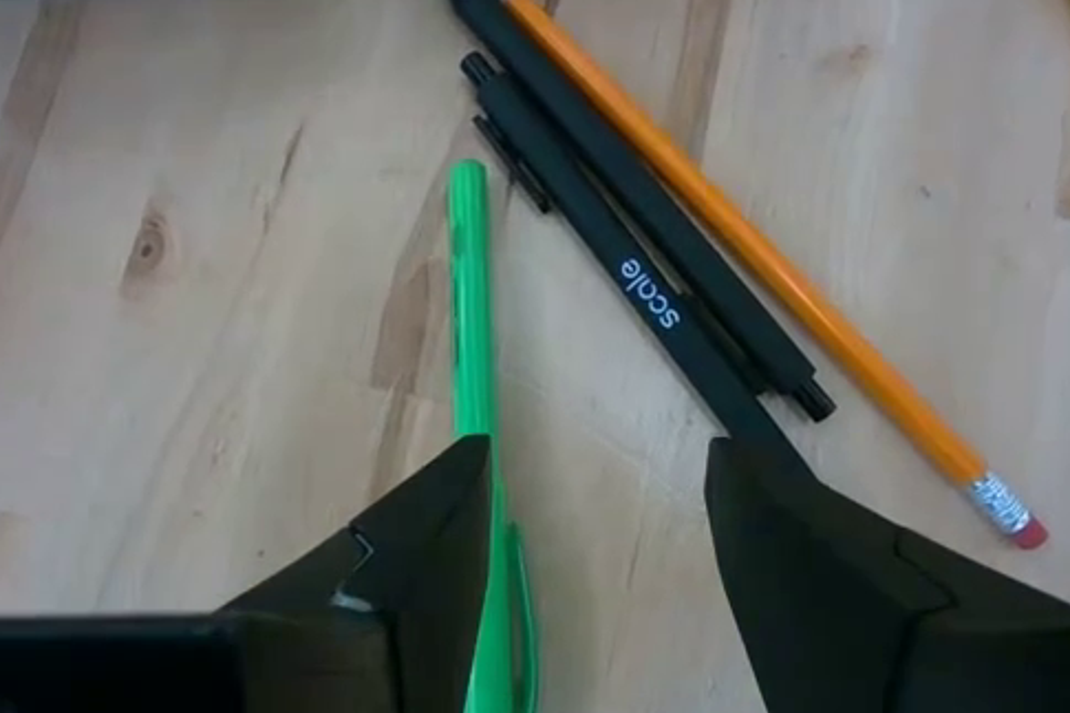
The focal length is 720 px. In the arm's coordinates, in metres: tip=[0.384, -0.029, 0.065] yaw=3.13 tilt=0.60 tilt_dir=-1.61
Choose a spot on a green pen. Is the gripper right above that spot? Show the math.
Green pen: at (468, 303)
Going straight down, the gripper lands at: (575, 486)
Error right in the image ≈ -0.024 m
Error up in the image ≈ 0.042 m
Image right, in the arm's axes = (cos(yaw), sin(yaw)) = (cos(3.13), sin(3.13)) = (-1.000, 0.012)
Image up, in the arm's axes = (-sin(yaw), cos(yaw)) = (-0.012, -1.000)
Move = error right × image right + error up × image up = -0.024 × (-1.000, 0.012) + 0.042 × (-0.012, -1.000) = (0.023, -0.042) m
Goal = tip + move = (0.384, -0.029) + (0.023, -0.042) = (0.407, -0.071) m
Distance to move = √(0.023² + (-0.042)²) = 0.048 m
Lined up (within 0.02 m)? 0.048 ≥ 0.02, so no
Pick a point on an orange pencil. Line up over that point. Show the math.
Orange pencil: at (751, 270)
Going straight down, the gripper lands at: (575, 486)
Error right in the image ≈ 0.043 m
Error up in the image ≈ 0.051 m
Image right, in the arm's axes = (cos(yaw), sin(yaw)) = (cos(3.13), sin(3.13)) = (-1.000, 0.012)
Image up, in the arm's axes = (-sin(yaw), cos(yaw)) = (-0.012, -1.000)
Move = error right × image right + error up × image up = 0.043 × (-1.000, 0.012) + 0.051 × (-0.012, -1.000) = (-0.044, -0.050) m
Goal = tip + move = (0.384, -0.029) + (-0.044, -0.050) = (0.340, -0.079) m
Distance to move = √((-0.044)² + (-0.050)²) = 0.067 m
Lined up before the move (within 0.02 m)? 0.067 ≥ 0.02, so no
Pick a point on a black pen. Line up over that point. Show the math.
Black pen: at (629, 270)
Going straight down, the gripper lands at: (575, 486)
Error right in the image ≈ 0.013 m
Error up in the image ≈ 0.049 m
Image right, in the arm's axes = (cos(yaw), sin(yaw)) = (cos(3.13), sin(3.13)) = (-1.000, 0.012)
Image up, in the arm's axes = (-sin(yaw), cos(yaw)) = (-0.012, -1.000)
Move = error right × image right + error up × image up = 0.013 × (-1.000, 0.012) + 0.049 × (-0.012, -1.000) = (-0.014, -0.049) m
Goal = tip + move = (0.384, -0.029) + (-0.014, -0.049) = (0.370, -0.078) m
Distance to move = √((-0.014)² + (-0.049)²) = 0.051 m
Lined up before the move (within 0.02 m)? 0.051 ≥ 0.02, so no
